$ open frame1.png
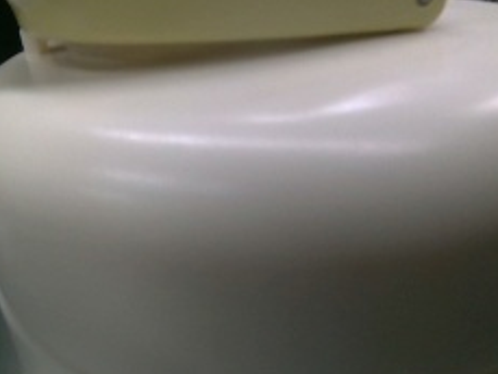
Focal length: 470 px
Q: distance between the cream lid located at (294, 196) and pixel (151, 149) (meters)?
approx 0.014 metres
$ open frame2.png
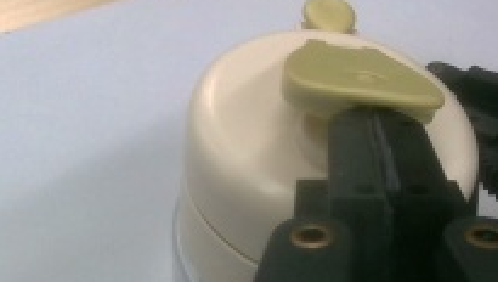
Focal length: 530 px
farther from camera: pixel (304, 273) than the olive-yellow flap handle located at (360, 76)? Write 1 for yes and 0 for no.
0
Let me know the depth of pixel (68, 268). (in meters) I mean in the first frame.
It's 0.046 metres away.
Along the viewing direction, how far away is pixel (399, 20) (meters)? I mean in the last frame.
Roughly 0.391 metres from the viewpoint.
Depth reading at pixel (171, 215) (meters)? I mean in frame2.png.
Somewhere near 0.248 metres.
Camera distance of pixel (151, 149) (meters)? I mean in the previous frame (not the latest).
Its depth is about 0.043 metres.
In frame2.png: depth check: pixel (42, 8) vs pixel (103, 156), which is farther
Pixel (42, 8).
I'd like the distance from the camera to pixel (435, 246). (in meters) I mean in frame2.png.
I'd say 0.077 metres.
